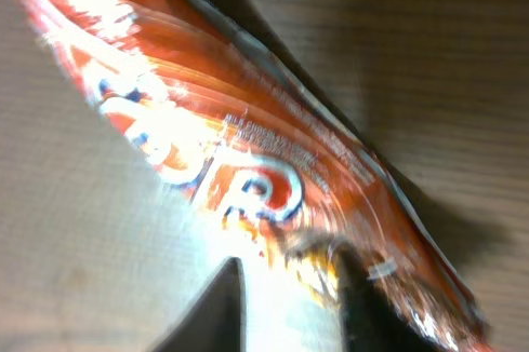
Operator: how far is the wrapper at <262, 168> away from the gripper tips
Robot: Around 3.4 cm, I'd say.
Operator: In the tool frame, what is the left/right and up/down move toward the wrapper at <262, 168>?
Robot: Shift 0.5 cm left and 2.3 cm up.
